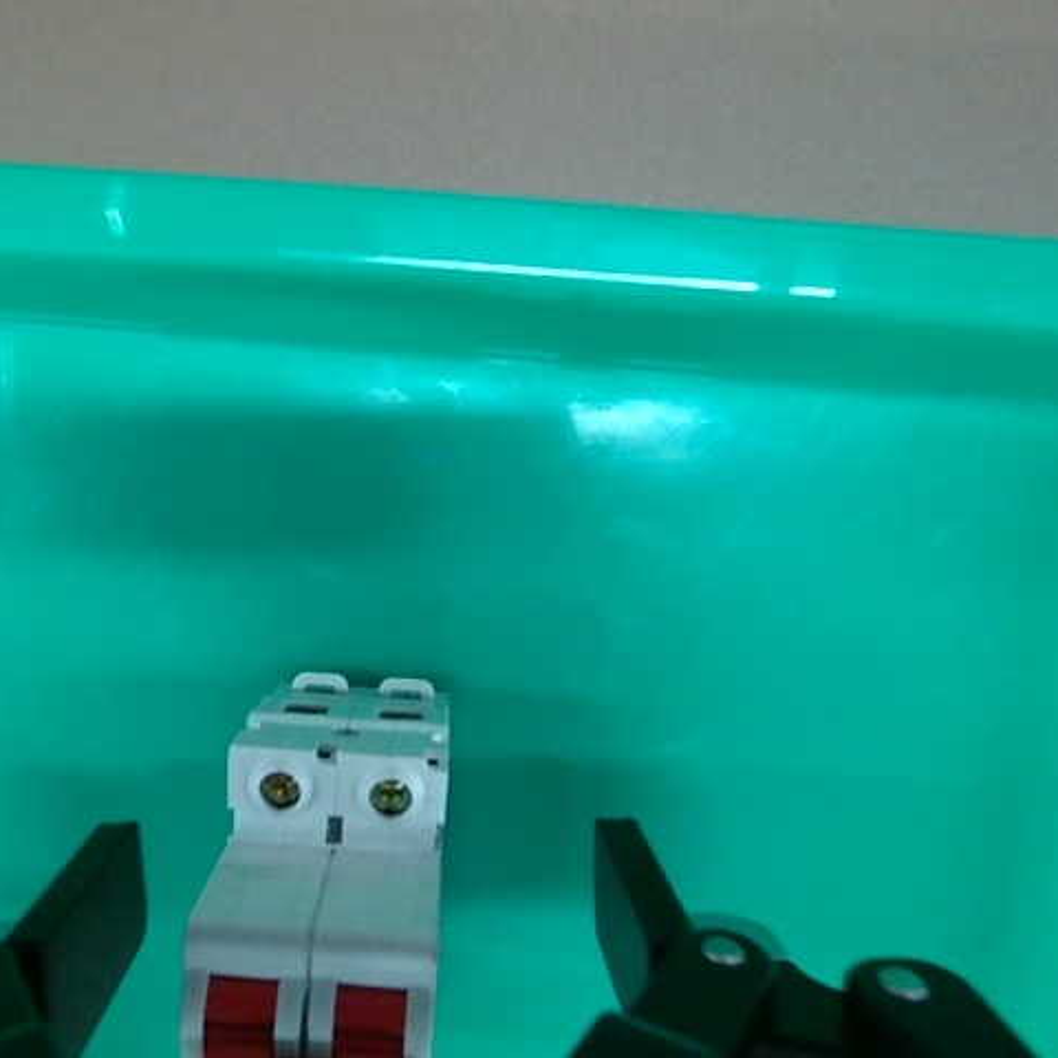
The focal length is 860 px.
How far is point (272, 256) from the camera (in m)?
0.137
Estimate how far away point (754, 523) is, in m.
0.170
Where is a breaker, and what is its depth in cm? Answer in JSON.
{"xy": [333, 884], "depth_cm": 12.9}
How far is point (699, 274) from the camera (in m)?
0.134
